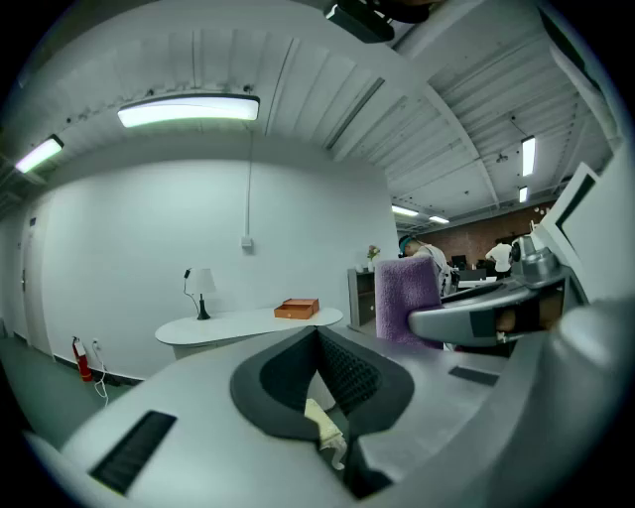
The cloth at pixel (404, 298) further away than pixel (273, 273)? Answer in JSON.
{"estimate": false}

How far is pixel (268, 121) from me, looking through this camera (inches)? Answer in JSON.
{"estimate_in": 48.6}

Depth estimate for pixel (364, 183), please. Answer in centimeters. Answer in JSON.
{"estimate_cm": 190.4}

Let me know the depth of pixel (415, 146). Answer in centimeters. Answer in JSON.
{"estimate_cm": 162.2}

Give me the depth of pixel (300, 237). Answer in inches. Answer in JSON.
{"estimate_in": 56.2}

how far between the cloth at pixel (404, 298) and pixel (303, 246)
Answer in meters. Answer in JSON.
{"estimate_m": 1.325}

